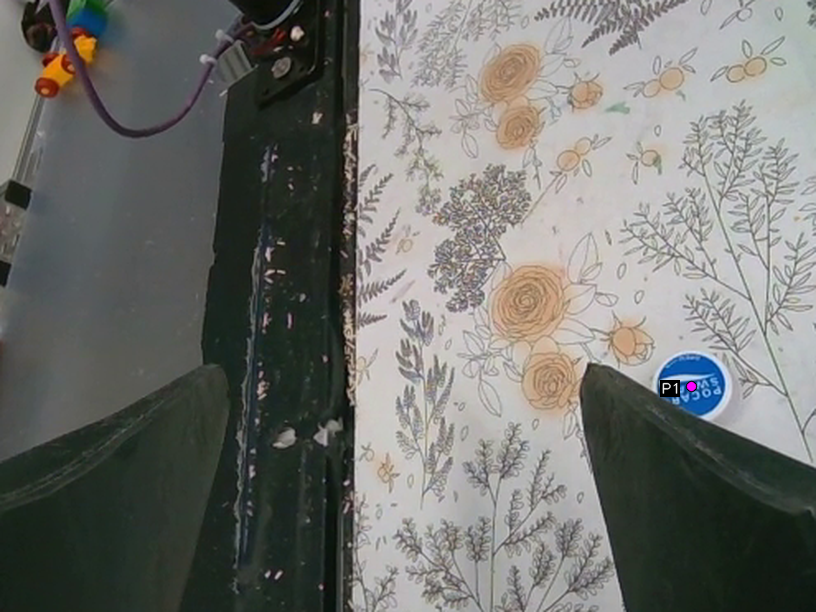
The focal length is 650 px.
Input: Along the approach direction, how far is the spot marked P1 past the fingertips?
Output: 0.049 m.
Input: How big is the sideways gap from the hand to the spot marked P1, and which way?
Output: Right: 0.106 m.
